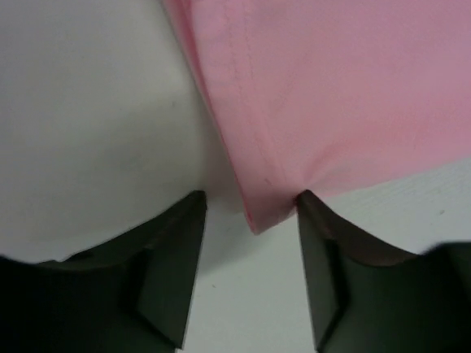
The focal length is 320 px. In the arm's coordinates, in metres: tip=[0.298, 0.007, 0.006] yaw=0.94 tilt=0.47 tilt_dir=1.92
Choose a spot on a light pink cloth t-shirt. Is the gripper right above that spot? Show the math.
Light pink cloth t-shirt: pixel (347, 76)
Spot straight below the gripper: (248, 192)
Gap right in the image ~ 0.047 m
Gap up in the image ~ 0.052 m
Image right, in the arm's axes = (cos(yaw), sin(yaw)) = (cos(0.94), sin(0.94)) = (0.590, 0.808)
Image up, in the arm's axes = (-sin(yaw), cos(yaw)) = (-0.808, 0.590)
Move = gap right * image right + gap up * image up = 0.047 * (0.590, 0.808) + 0.052 * (-0.808, 0.590) = (-0.014, 0.069) m
New position = tip + move = (0.298, 0.007) + (-0.014, 0.069) = (0.284, 0.076) m
Length of the move = sqrt((-0.014)**2 + 0.069**2) = 0.070 m
Lined up (within 0.02 m)? 0.070 >= 0.02, so no
